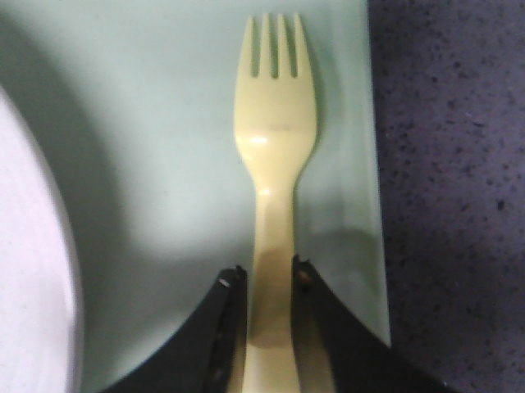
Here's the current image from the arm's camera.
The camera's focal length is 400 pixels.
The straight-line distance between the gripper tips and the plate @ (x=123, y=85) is 0.09 meters.
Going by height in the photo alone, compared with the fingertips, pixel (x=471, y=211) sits higher.
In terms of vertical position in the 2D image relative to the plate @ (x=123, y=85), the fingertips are further down.
